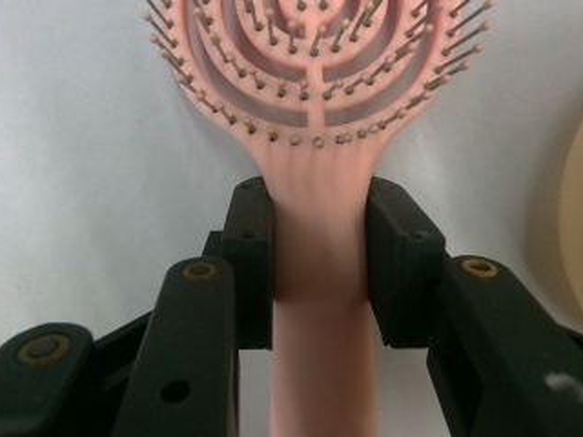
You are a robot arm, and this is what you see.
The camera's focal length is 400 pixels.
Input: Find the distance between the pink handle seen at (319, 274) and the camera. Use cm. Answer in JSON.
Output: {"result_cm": 8.7}
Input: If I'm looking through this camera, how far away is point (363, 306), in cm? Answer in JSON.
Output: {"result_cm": 8.9}
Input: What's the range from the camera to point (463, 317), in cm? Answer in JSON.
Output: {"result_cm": 6.4}
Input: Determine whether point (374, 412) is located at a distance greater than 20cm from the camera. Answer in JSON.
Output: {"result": false}
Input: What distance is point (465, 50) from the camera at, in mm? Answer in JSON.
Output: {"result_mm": 104}
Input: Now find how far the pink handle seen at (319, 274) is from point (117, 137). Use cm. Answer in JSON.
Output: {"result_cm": 6.6}
